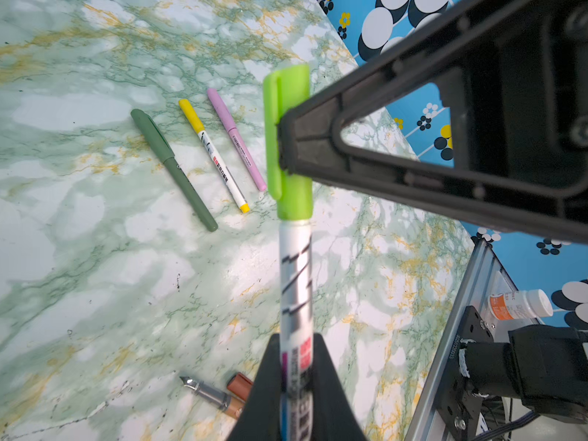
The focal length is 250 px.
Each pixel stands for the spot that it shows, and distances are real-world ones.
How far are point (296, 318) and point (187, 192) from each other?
0.208 meters

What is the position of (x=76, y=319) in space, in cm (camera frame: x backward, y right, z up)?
(-18.3, -15.6, -6.5)

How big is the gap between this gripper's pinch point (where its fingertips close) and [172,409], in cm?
16.0

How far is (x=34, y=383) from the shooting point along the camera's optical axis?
165 mm

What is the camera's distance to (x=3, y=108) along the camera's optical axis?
196 millimetres

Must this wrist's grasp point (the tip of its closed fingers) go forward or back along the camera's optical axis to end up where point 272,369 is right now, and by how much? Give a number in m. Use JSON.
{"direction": "back", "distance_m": 0.021}

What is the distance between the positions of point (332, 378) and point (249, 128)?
0.307 meters

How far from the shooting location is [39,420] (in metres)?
0.162

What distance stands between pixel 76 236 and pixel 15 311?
54 millimetres

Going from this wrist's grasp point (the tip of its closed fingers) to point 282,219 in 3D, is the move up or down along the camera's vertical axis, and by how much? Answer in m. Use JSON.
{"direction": "up", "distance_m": 0.045}

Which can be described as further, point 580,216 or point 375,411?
point 375,411

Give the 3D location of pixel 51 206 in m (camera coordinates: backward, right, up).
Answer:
(-0.194, -0.190, 0.011)

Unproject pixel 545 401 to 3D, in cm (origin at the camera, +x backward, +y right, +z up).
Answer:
(-30.4, 29.7, -20.1)

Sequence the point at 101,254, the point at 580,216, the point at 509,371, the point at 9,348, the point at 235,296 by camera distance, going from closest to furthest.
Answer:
1. the point at 580,216
2. the point at 9,348
3. the point at 101,254
4. the point at 235,296
5. the point at 509,371

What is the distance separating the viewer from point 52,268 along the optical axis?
0.184 m

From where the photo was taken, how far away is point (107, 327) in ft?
0.625

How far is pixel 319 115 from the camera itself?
62 millimetres

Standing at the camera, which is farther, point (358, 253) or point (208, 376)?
point (358, 253)

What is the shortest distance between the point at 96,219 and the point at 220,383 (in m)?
0.165

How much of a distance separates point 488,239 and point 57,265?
2.455 ft

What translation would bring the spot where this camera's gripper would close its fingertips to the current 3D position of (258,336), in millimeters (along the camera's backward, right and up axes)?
(-149, -33, -59)

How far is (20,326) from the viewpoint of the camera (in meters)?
0.168

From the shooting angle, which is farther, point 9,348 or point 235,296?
point 235,296

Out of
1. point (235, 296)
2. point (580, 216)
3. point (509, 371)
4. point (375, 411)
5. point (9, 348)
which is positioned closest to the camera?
point (580, 216)

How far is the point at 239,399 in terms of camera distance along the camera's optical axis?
0.704 feet

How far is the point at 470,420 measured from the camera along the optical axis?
34.0 centimetres

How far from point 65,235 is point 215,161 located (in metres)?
0.140
